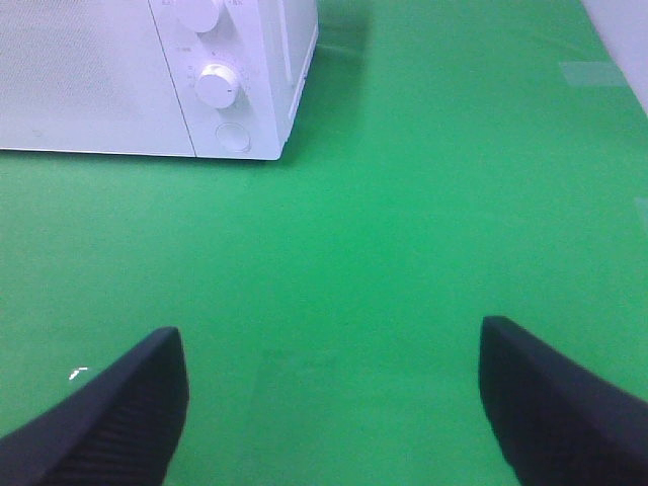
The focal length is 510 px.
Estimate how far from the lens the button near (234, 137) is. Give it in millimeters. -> 511 millimeters from the camera.
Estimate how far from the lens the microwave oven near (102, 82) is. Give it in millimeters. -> 488 millimeters from the camera.
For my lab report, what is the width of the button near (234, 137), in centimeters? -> 3.4 centimeters, roughly.
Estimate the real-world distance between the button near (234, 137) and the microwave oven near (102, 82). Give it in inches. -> Around 5.2 inches, point to point.
